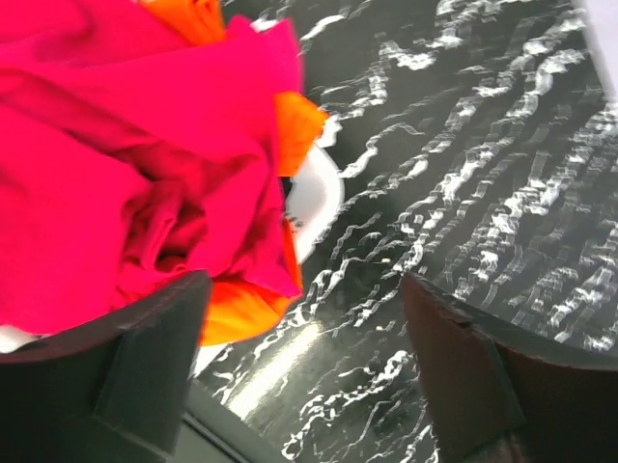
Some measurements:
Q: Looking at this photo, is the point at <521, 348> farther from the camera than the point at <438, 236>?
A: No
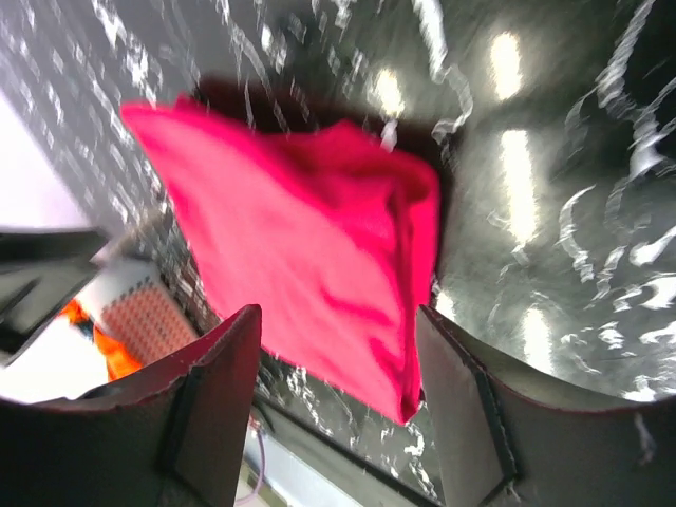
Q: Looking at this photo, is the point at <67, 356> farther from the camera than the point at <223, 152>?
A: Yes
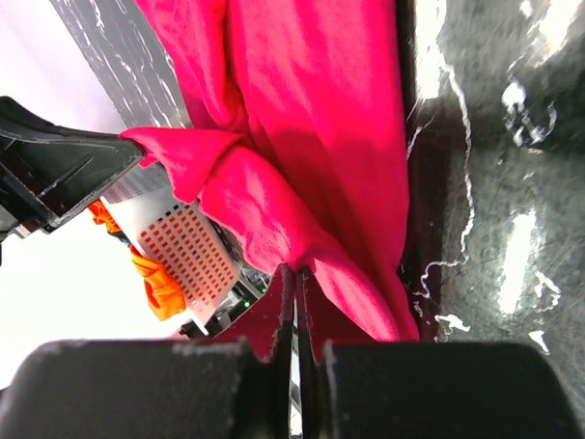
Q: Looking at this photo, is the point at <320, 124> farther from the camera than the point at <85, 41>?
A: No
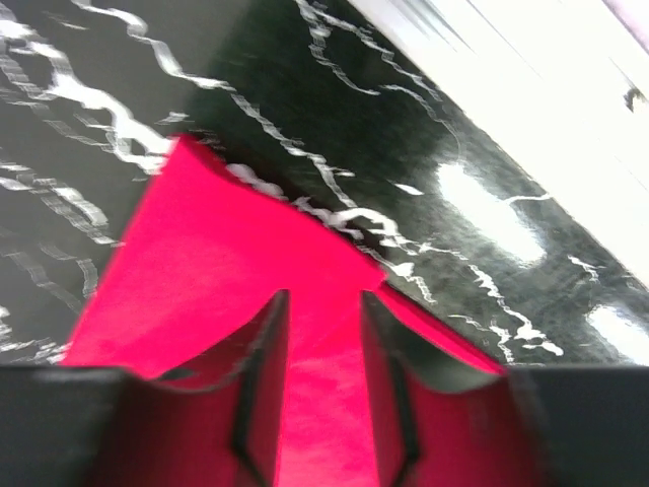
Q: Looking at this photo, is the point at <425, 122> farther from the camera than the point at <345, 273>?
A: No
